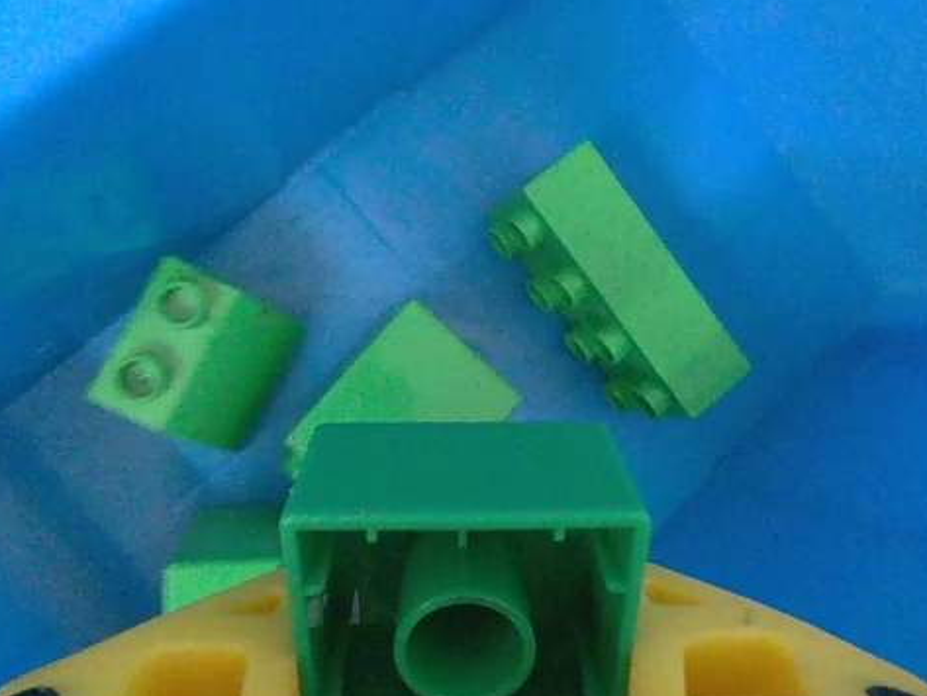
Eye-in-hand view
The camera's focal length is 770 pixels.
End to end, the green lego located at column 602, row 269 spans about 6.2 cm.
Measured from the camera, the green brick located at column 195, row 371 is 14.8 cm away.
